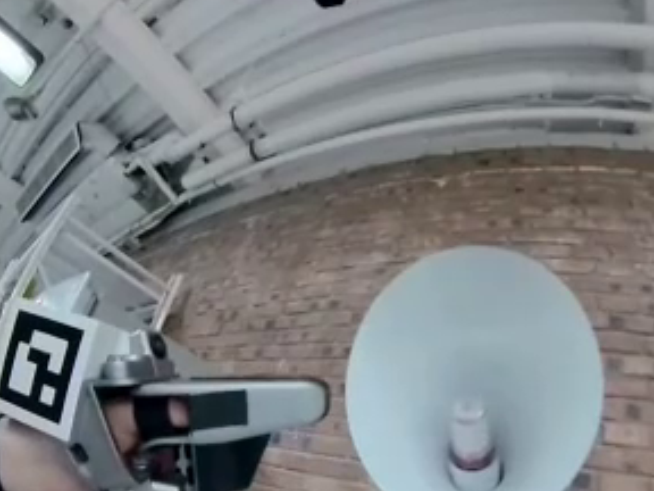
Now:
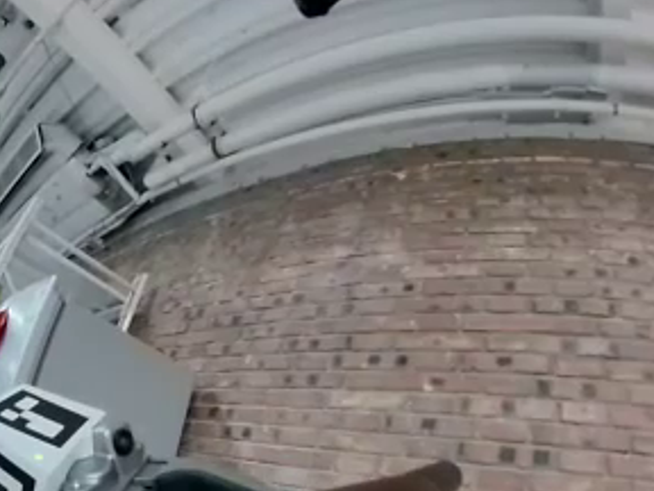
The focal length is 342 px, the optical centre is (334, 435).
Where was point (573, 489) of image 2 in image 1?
out of view
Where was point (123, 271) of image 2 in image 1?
[159, 271]
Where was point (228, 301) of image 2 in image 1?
[262, 304]
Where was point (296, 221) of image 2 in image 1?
[334, 226]
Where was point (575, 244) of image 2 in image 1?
[620, 257]
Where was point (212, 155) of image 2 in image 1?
[250, 158]
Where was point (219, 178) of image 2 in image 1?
[256, 181]
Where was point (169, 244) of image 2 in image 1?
[204, 245]
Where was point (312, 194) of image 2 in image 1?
[350, 199]
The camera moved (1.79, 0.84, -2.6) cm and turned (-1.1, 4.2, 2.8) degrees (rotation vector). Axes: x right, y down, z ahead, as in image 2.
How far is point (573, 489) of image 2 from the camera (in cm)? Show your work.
In image 1: out of view, so can't triangulate
Depth by eye ~ 68.8 cm
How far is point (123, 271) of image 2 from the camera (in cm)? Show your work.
In image 1: (159, 271)
Lens distortion: too large to triangulate
Depth by eye ~ 166.4 cm
